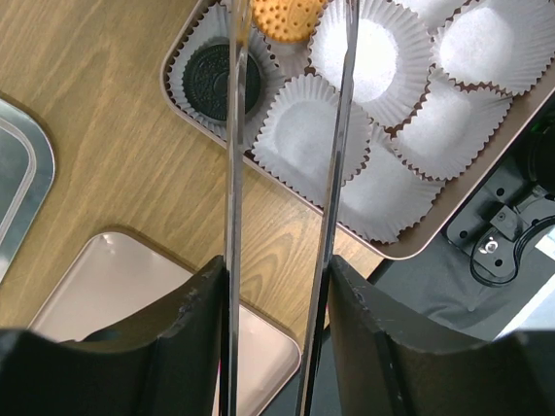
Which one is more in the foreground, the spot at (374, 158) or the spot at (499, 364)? the spot at (499, 364)
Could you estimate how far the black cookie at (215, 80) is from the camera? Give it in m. 0.238 meters
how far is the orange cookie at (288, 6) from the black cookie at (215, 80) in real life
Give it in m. 0.063 meters
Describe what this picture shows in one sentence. A gripper with two long metal fingers reaches over a wooden surface toward a tray of white paper cups, with an orange cookie and a black cookie in view.
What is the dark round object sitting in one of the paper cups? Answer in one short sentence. It is a black cookie.
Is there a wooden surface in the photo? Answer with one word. Yes
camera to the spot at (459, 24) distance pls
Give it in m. 0.247 meters
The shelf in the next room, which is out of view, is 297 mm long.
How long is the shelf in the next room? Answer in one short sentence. The shelf is 297 mm long.
